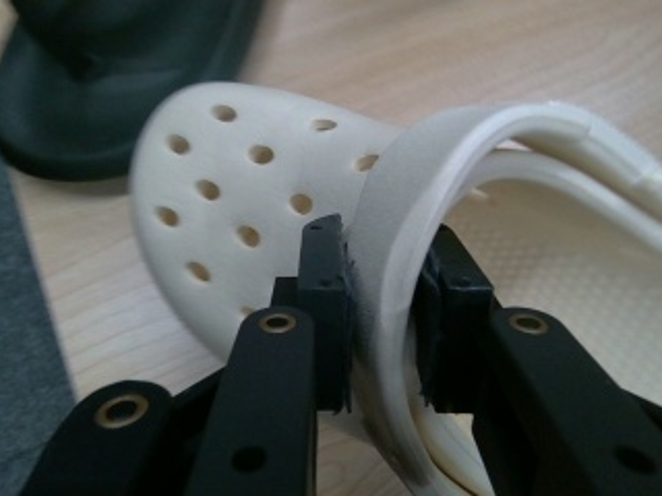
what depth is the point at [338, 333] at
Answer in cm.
Approximately 7.9 centimeters.

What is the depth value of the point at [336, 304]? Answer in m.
Approximately 0.078 meters.

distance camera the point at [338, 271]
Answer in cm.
Approximately 8.4 centimeters.

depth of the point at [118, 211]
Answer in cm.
Approximately 20.9 centimeters.

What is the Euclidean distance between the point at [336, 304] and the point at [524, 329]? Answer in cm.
Approximately 3.1 centimeters.

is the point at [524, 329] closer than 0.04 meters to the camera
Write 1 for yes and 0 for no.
0

